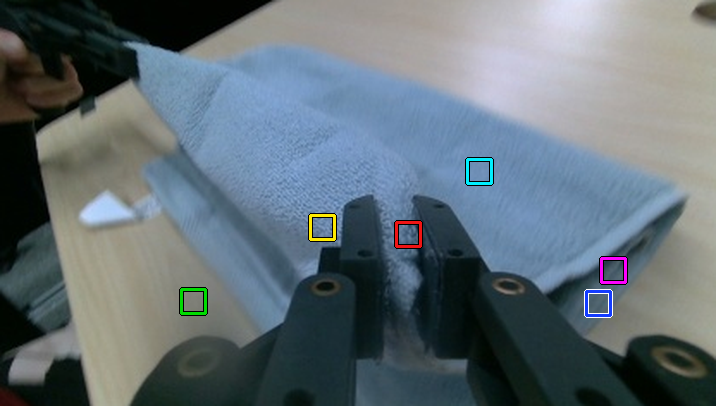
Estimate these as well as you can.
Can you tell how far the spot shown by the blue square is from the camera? About 16.9 centimetres from the camera.
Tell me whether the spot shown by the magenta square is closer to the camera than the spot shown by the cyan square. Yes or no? yes
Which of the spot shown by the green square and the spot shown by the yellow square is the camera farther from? Farther: the spot shown by the green square
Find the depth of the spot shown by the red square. It's about 9.8 centimetres away.
